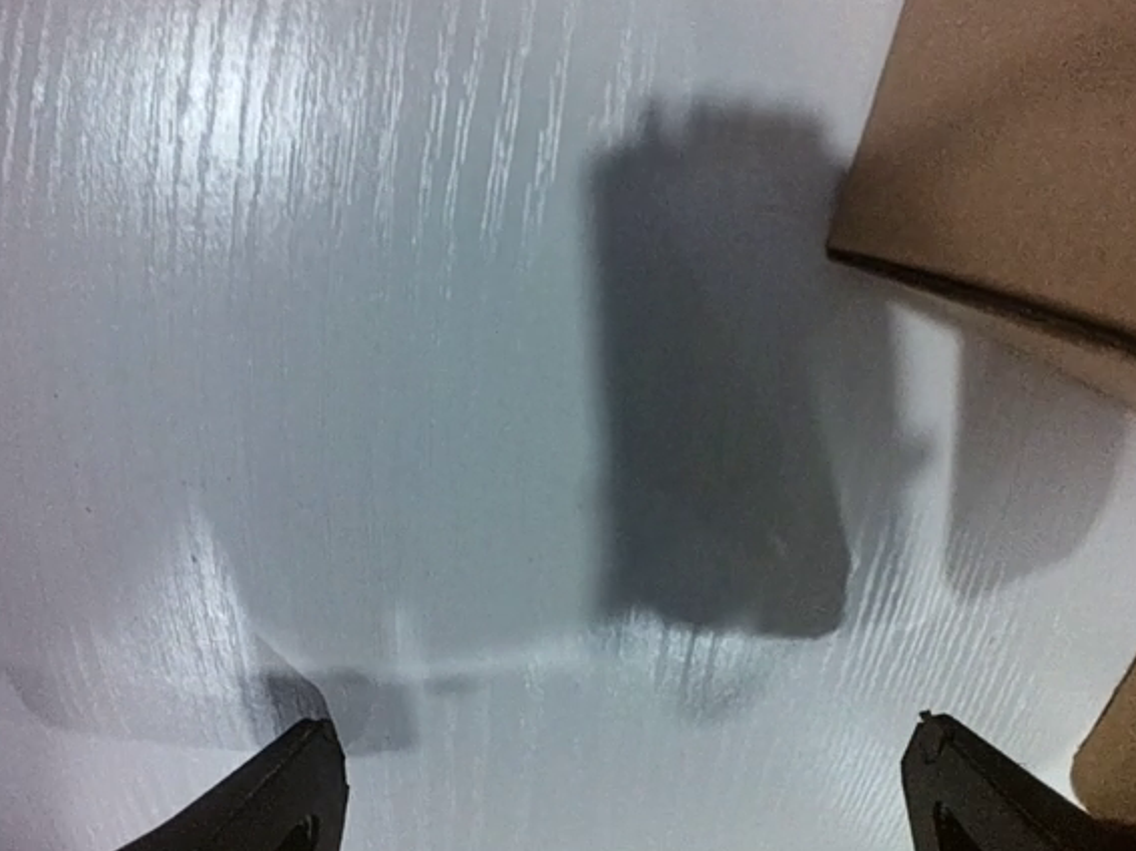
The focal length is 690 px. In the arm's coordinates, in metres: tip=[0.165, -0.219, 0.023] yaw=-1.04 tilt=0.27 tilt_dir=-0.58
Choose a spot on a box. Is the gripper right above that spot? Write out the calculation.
Box: at (1054, 175)
Spot straight below the gripper: (588, 692)
Offset right in the picture ≈ 0.038 m
Offset up in the picture ≈ 0.082 m
Picture right, in the arm's axes = (cos(yaw), sin(yaw)) = (cos(-1.04), sin(-1.04)) = (0.506, -0.862)
Picture up, in the arm's axes = (-sin(yaw), cos(yaw)) = (0.862, 0.506)
Move = offset right · picture right + offset up · picture up = 0.038 · (0.506, -0.862) + 0.082 · (0.862, 0.506) = (0.090, 0.009) m
Goal = tip + move = (0.165, -0.219) + (0.090, 0.009) = (0.255, -0.210) m
Length of the move = √(0.090² + 0.009²) = 0.090 m
Lined up (within 0.02 m)? 0.090 ≥ 0.02, so no
